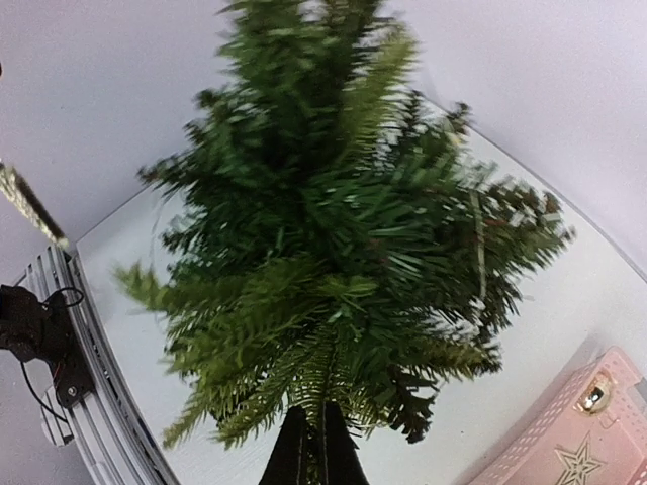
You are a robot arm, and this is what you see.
[request] The star ornament seen at (x=576, y=462) closer than the spot at (x=23, y=234)? Yes or no?
[reply] yes
[request] the spot at (x=48, y=319) further from lens than the spot at (x=72, y=318)
Yes or no?
[reply] no
[request] Could you figure out which of the spot at (x=129, y=466) and the spot at (x=223, y=12) is farther away? Reply in plain English.
[reply] Between the spot at (x=129, y=466) and the spot at (x=223, y=12), the greater distance from the camera belongs to the spot at (x=223, y=12).
[request] How far does the camera sit from the spot at (x=70, y=294)? Report lengths in meters. Reply in plain English.
[reply] The spot at (x=70, y=294) appears at a camera distance of 0.489 m.
[request] Checking: how far is the spot at (x=417, y=37) from my camera right now? Report lengths in meters. Reply in plain English.
[reply] The distance from the camera to the spot at (x=417, y=37) comes out to 0.553 m.
[request] What distance is there between the spot at (x=223, y=12) and the star ornament seen at (x=576, y=462)? Report lengths in meters. Reply in plain English.
[reply] As the crow flies, the spot at (x=223, y=12) to the star ornament seen at (x=576, y=462) is 0.811 m.
